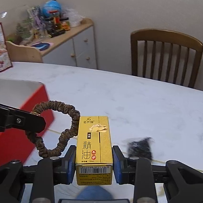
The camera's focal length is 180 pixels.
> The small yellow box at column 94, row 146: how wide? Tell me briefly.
For the small yellow box at column 94, row 146, the width is 2.7 cm.
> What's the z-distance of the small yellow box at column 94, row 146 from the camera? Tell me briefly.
The depth of the small yellow box at column 94, row 146 is 13.7 cm.
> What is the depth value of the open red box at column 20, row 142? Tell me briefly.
The depth of the open red box at column 20, row 142 is 33.3 cm.
